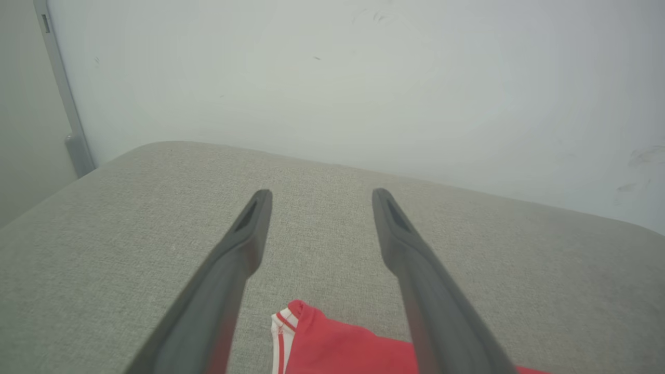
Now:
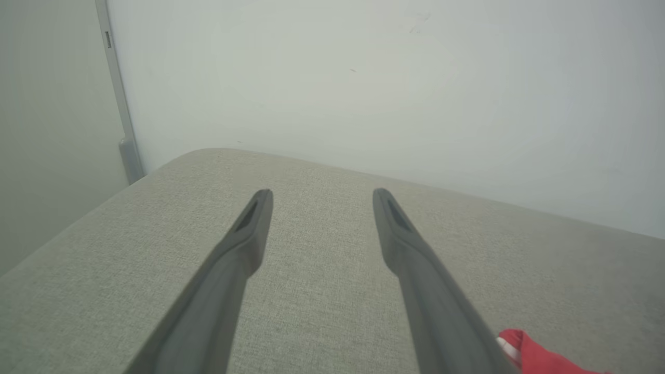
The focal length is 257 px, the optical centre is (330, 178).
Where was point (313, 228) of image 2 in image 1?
[271, 224]
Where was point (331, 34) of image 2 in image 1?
[291, 18]
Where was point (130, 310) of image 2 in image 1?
[57, 325]
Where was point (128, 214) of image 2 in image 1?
[62, 216]
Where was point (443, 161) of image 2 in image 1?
[410, 150]
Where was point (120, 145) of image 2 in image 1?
[67, 141]
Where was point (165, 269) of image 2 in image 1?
[101, 276]
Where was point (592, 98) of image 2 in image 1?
[550, 85]
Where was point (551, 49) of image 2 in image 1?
[512, 36]
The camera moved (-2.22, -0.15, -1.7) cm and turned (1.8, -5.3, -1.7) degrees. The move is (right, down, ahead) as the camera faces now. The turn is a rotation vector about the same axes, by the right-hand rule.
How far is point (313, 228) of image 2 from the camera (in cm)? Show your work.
Match in image 1: (271, 224)
Lens distortion: small
With the camera's turn undone = (271, 224) rotated by (-1.8, 5.3, 1.7) degrees = (294, 230)
Disparity in x = 294 - 313 = -19 px
Pixels from centre = 294 - 330 = -36 px
Depth = (focal length * move right - pixels from centre * move ahead) / disparity = (257 * (-2.22) - (-36) * (-1.7)) / (-19) = (-570.54 - 61.2) / (-19) = -631.74 / (-19) = 33.2 cm
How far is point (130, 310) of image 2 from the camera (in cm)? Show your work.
Match in image 1: (57, 325)
Lens distortion: too large to triangulate
Estimated depth ~ 21.5 cm
